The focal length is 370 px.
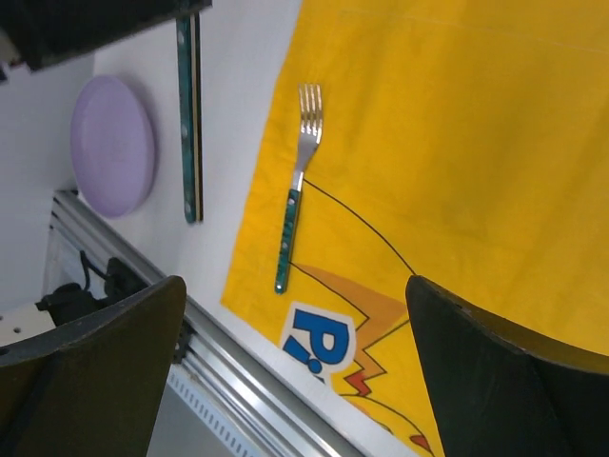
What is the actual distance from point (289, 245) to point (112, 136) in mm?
344

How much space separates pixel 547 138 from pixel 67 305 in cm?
51.6

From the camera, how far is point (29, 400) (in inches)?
2.56

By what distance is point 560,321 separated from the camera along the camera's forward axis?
265 mm

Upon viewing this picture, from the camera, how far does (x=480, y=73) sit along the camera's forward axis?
0.893ft

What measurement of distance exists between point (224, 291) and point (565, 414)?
42.6 cm

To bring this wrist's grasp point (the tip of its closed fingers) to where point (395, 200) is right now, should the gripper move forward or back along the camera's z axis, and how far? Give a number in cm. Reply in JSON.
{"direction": "forward", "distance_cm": 17.3}

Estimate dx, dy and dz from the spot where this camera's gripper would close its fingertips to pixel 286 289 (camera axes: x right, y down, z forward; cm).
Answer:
(-1.5, 4.3, 25.6)

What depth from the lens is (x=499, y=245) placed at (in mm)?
281

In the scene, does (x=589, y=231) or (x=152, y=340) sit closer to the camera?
(x=152, y=340)

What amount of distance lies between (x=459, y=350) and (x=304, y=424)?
0.372 m

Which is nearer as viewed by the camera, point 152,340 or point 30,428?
point 30,428

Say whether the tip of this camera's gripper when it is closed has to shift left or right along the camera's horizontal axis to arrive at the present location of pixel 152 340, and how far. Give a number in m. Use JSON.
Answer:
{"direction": "left", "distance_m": 0.045}

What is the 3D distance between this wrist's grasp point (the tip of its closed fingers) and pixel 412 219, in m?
0.195

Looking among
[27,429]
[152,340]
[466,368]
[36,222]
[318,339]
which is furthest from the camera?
[36,222]

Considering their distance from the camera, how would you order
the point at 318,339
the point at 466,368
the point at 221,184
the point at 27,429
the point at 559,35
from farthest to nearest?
the point at 221,184, the point at 318,339, the point at 559,35, the point at 466,368, the point at 27,429

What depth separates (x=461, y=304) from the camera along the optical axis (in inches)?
4.36

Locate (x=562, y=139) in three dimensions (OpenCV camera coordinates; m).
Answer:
(0.176, -0.063, 0.250)

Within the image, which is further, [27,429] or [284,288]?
[284,288]

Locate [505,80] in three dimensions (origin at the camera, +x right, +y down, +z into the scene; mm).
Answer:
(144, -108, 264)

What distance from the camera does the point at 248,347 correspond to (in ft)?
1.487

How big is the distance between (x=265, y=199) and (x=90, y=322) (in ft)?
1.024

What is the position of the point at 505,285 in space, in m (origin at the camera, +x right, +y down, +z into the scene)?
(0.154, 0.041, 0.283)

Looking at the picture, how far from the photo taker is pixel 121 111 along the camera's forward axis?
1.716 ft

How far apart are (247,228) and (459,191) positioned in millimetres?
229

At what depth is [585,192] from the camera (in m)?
0.247

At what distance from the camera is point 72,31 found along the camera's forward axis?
13.7cm
